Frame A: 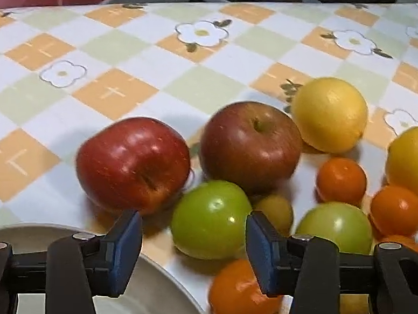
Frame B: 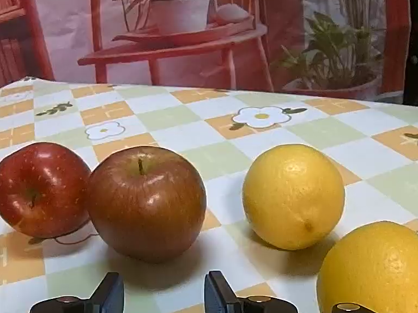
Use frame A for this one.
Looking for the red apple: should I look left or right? Left
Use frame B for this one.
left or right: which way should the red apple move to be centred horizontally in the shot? Right
